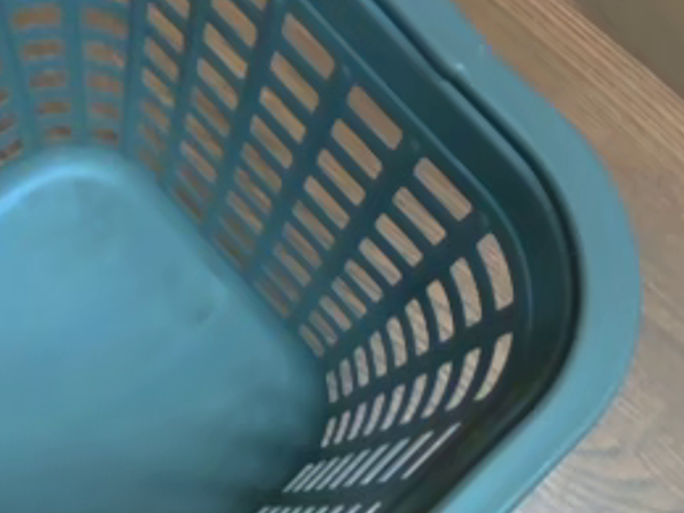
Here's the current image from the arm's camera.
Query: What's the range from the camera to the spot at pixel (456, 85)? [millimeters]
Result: About 267 millimeters.
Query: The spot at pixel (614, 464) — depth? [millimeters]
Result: About 530 millimeters.
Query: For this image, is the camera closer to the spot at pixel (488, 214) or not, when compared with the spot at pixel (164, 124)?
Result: Yes.
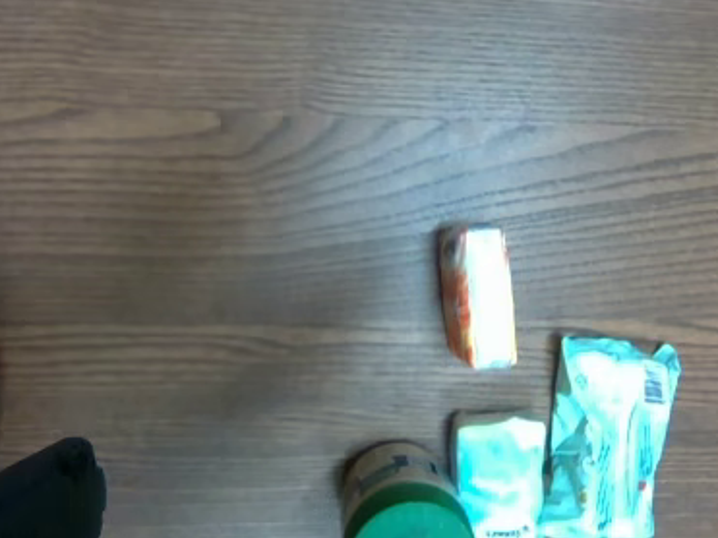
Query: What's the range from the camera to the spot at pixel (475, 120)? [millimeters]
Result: About 371 millimeters.
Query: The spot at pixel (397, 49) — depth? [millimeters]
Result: About 366 millimeters.
